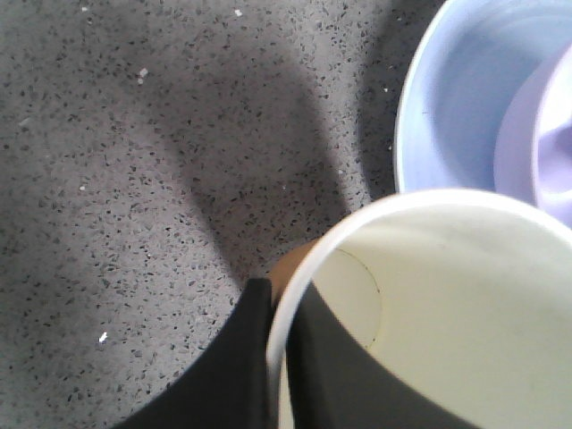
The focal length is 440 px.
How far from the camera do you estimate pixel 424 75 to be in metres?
0.209

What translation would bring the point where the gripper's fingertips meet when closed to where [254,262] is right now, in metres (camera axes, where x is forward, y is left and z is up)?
(0.091, 0.011, -0.002)

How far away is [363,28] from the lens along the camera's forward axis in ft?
0.729

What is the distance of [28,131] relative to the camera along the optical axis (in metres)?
0.196

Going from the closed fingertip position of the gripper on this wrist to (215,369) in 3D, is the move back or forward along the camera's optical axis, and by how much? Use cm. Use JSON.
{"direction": "back", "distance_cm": 4.6}

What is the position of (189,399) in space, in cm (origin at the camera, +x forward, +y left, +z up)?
(6.5, 1.3, -3.0)

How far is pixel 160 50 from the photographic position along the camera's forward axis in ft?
0.677

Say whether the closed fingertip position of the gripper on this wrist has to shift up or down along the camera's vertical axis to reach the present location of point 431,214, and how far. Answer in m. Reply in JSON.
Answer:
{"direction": "up", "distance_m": 0.026}

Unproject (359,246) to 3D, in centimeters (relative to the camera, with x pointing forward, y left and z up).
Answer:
(17.3, -3.3, -2.0)

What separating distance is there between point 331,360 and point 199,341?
5.63 inches

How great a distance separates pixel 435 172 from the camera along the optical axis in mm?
210

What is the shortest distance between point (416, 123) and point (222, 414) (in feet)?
0.582

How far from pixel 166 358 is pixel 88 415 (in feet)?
0.135

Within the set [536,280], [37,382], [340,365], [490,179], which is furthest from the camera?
[490,179]

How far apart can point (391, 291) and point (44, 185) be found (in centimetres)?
15.9

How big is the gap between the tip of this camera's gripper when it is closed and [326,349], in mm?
41

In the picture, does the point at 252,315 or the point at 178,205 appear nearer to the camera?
the point at 252,315

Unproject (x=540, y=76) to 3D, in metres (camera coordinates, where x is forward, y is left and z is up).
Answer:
(0.185, -0.110, 0.050)

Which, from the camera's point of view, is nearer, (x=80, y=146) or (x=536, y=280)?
(x=536, y=280)

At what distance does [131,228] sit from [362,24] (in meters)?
0.150

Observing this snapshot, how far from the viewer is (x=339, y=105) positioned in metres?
0.220

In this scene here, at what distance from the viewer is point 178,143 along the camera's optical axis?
0.207 meters

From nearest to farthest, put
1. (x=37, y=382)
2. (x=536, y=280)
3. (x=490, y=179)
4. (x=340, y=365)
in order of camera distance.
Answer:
(x=340, y=365)
(x=536, y=280)
(x=37, y=382)
(x=490, y=179)

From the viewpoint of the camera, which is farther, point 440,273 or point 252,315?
point 440,273

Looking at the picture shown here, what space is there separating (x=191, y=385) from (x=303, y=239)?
0.148m

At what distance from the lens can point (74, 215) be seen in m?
0.199

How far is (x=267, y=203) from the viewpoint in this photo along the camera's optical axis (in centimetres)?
21.3
